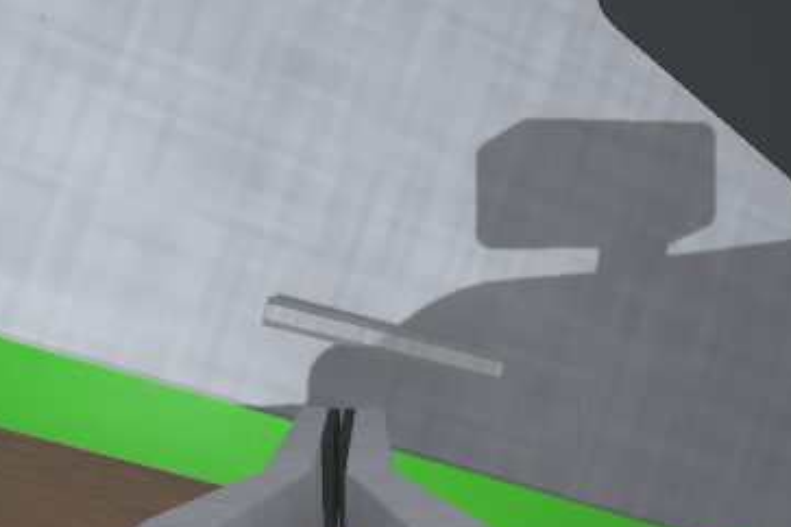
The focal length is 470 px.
**Question:** The spot at pixel (661, 194): still ahead of the fingertips after they advance 2 centimetres in the direction they face? Reply YES or NO.
**Answer:** YES

**Question:** Along the hand's own axes, what displacement gets it to the driver bit @ (380, 338)? I need it in cm.
**Answer:** The move is 0.9 centimetres to the right, 2.6 centimetres up and 1.1 centimetres forward.

**Question:** How far is the spot at pixel (223, 397) from the tool's pointing line, up or down, in the wrist camera image? I need it in cm.
**Answer:** You need 1.1 centimetres up.

